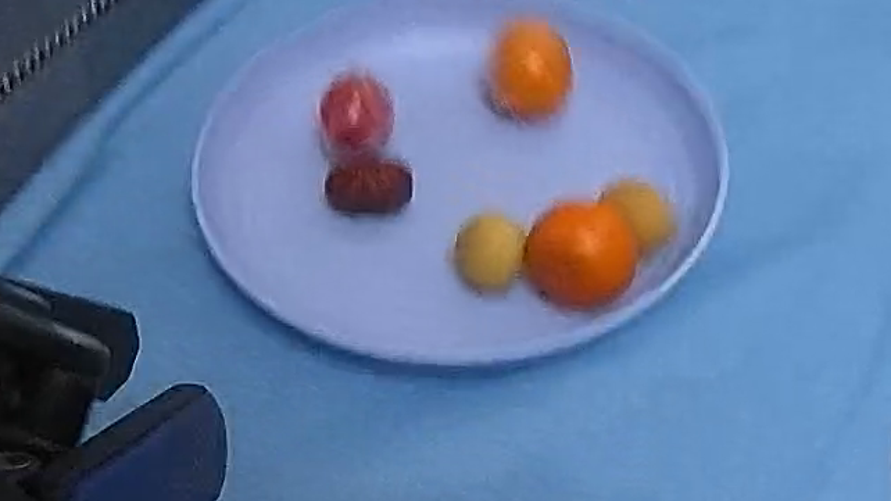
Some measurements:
**Going by the photo, to move the small orange at <582, 250> to where the dark red date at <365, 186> is, would you go right or left?**
left

**Does the small orange at <582, 250> measure over 92 millimeters across?**
no

**can you tell me if the plate at <374, 287> is down or up from the dark red date in the picture?**
down

**In the wrist camera image, does the small orange at <582, 250> need to be moved right or left to be at the plate at <374, 287>?**
left

